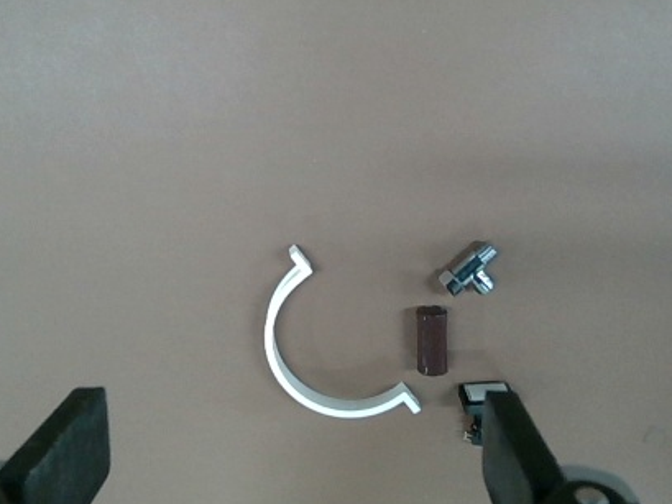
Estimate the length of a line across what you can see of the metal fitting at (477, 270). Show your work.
Actual size ≈ 5.9 cm
Edge pixels: (453, 295), (497, 250)
Size in pixels = √((497 − 453)² + (295 − 250)²) = 63 px
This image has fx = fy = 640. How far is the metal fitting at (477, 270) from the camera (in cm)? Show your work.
Depth = focal length × actual size / size in pixels = 640 × 5.9 / 63 = 59.9 cm
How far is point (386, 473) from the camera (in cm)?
64.2
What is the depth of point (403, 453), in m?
0.640
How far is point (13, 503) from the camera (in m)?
0.114
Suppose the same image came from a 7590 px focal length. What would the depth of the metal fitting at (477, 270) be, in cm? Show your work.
Depth = focal length × actual size / size in pixels = 7590 × 5.9 / 63 = 710.8 cm
